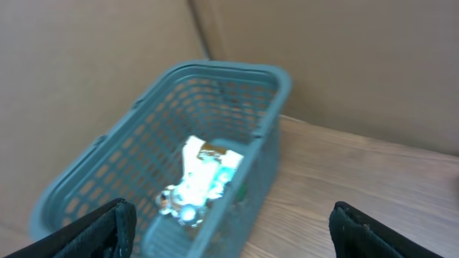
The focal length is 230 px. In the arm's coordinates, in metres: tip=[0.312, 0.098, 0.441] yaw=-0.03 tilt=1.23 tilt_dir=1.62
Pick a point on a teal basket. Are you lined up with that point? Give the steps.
Teal basket: at (269, 93)
Going straight down, the gripper lands: below the image
Gap right in the image ≈ 0.035 m
Gap up in the image ≈ 0.338 m
Image right, in the arm's axes = (cos(yaw), sin(yaw)) = (cos(-0.03), sin(-0.03)) = (1.000, -0.030)
Image up, in the arm's axes = (-sin(yaw), cos(yaw)) = (0.030, 1.000)
Move = gap right × image right + gap up × image up = 0.035 × (1.000, -0.030) + 0.338 × (0.030, 1.000) = (0.045, 0.337) m
Target = tip + move = (0.312, 0.098) + (0.045, 0.337) = (0.357, 0.435) m
Length of the move = √(0.045² + 0.337²) = 0.340 m
Lined up (within 0.02 m)? 0.340 ≥ 0.02, so no
